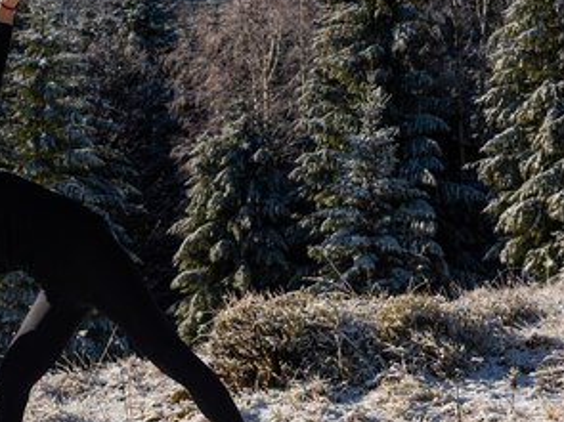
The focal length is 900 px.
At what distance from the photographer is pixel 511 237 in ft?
73.4

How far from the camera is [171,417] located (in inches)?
211

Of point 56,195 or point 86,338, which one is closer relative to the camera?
point 56,195

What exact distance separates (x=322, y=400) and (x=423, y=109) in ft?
67.5

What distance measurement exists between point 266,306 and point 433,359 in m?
1.08

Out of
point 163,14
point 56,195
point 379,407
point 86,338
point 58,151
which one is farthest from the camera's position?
point 163,14

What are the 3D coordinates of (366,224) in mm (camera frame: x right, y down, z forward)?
(1751, 269, 19510)

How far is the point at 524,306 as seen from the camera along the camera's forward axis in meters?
6.52

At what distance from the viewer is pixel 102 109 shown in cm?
3254

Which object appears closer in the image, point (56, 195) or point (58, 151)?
point (56, 195)

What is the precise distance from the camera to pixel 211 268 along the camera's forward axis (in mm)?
24141

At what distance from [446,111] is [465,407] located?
2224 centimetres

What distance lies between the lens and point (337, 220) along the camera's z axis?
63.9 feet

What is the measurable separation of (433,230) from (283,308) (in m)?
14.3

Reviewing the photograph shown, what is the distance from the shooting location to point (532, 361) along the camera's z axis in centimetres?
555

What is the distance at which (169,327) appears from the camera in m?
3.73

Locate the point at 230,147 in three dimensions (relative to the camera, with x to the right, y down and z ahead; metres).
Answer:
(-1.38, -1.69, 23.96)

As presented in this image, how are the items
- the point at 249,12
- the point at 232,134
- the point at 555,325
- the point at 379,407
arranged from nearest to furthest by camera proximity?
1. the point at 379,407
2. the point at 555,325
3. the point at 232,134
4. the point at 249,12

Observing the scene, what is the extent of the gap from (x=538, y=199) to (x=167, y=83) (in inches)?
768

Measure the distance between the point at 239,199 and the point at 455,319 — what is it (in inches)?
712

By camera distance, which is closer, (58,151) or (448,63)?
(58,151)

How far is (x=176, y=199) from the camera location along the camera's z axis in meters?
33.8

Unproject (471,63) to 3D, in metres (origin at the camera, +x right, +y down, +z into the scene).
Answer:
(5.74, -4.54, 28.31)
